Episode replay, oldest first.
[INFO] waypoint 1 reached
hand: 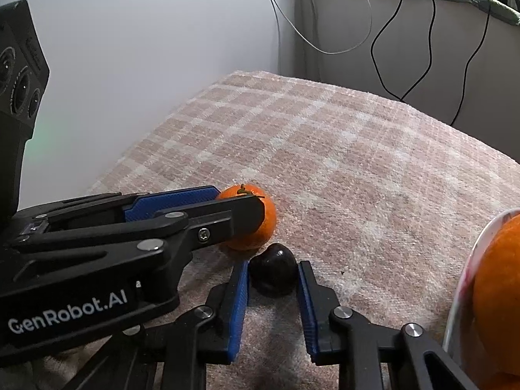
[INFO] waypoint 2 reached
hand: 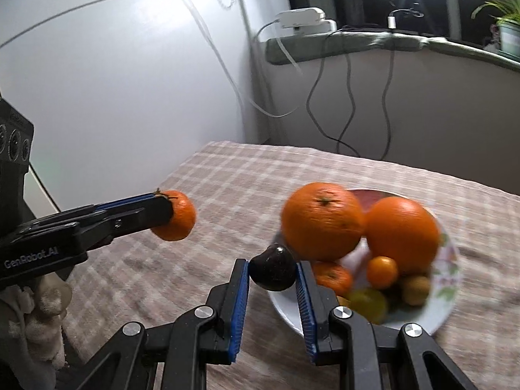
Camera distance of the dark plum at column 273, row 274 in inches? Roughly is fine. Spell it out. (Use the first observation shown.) four inches
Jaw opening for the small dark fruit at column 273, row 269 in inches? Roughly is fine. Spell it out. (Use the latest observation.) one inch
